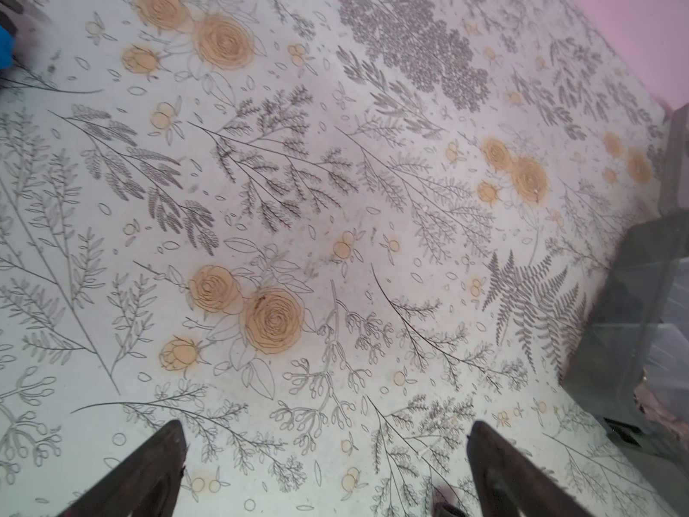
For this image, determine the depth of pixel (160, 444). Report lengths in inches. 3.0
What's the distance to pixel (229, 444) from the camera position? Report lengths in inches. 6.3
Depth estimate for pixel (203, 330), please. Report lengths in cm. 16.7
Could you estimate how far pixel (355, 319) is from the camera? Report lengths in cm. 20.2
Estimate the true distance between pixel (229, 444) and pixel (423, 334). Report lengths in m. 0.146
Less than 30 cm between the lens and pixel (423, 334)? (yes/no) yes
